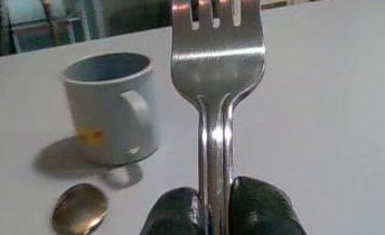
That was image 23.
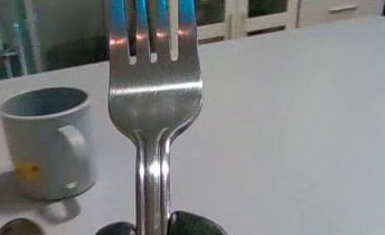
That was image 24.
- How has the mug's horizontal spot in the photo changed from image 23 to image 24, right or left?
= left
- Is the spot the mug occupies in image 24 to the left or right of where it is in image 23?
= left
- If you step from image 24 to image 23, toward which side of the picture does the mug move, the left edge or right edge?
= right edge
